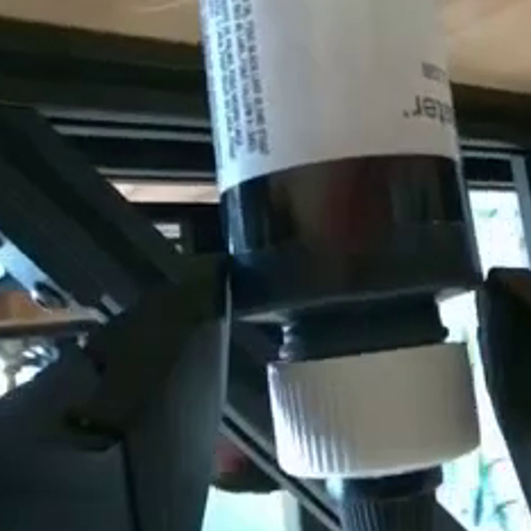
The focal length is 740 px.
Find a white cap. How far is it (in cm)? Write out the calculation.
Position in the image: (371, 407)
Endpoints: (276, 426), (472, 402)
Span in pixels = √((472 − 276)² + (426 − 402)²) = 197 px
Physical span ≈ 2.5 cm
Distance = focal length × physical span ÷ span in pixels = 740 × 2.5 ÷ 197 = 9.4 cm
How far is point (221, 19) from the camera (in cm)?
10.2
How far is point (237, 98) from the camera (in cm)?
10.0
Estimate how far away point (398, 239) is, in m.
0.092
